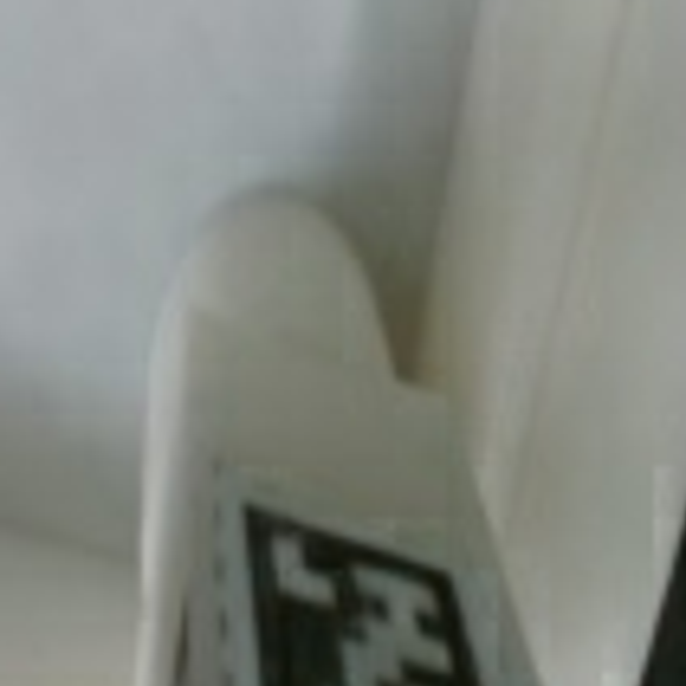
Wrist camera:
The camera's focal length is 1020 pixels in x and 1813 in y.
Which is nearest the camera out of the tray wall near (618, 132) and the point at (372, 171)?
The tray wall near (618, 132)
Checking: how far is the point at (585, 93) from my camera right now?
11.0 centimeters
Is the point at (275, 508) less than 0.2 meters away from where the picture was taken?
Yep
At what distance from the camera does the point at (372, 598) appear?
8.8 centimeters
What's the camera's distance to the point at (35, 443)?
13.6 centimeters
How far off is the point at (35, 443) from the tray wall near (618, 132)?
7.7 centimeters
